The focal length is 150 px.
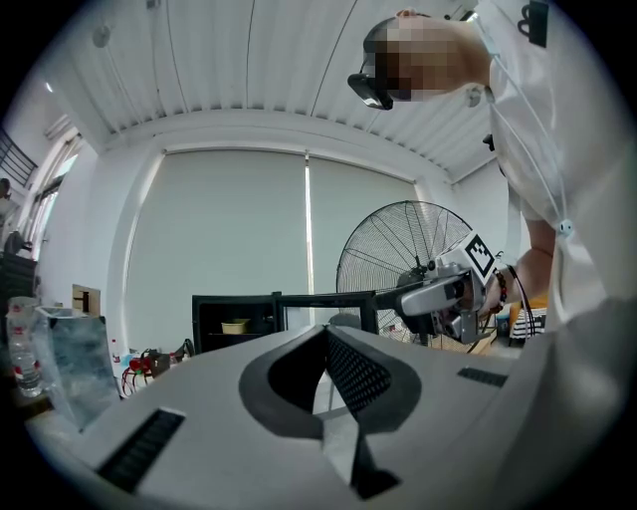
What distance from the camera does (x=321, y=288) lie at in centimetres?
129.6

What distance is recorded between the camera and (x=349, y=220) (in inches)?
60.32

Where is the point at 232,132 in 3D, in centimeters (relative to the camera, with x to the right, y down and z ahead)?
(-94.3, -128.7, 121.6)

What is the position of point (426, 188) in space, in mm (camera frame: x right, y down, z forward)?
(1590, -968, 1887)

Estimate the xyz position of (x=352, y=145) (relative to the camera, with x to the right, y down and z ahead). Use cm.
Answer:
(39.1, -130.6, 158.4)

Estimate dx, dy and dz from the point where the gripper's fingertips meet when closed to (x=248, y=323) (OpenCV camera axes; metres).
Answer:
(-0.363, 0.292, 0.548)

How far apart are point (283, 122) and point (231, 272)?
5.327 ft

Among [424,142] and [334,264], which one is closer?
[334,264]

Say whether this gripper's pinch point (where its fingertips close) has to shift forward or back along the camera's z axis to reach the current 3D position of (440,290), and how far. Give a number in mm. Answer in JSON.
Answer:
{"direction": "forward", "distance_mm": 42}

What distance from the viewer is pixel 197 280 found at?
101.3cm

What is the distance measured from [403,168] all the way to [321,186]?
1352 mm

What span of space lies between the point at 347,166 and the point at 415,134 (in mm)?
1111

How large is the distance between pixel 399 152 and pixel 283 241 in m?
1.994

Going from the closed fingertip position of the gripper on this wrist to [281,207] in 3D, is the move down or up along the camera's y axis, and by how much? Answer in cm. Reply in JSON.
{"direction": "up", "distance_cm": 47.9}

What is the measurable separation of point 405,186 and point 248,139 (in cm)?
216.5

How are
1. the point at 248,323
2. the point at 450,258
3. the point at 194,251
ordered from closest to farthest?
the point at 450,258 < the point at 248,323 < the point at 194,251

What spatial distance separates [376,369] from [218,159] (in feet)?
6.379

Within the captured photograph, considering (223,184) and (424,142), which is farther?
(424,142)

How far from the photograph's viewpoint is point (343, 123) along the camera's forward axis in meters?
1.476

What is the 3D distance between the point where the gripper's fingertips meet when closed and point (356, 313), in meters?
0.332

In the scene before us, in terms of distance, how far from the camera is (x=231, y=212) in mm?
1207

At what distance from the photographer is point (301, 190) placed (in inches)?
57.01

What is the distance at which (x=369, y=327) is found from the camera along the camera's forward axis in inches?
14.49

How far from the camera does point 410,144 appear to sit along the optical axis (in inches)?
67.13

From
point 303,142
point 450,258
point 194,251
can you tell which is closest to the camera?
point 450,258

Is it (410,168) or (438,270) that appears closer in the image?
(438,270)

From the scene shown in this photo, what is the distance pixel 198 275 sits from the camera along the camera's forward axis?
1.023 m
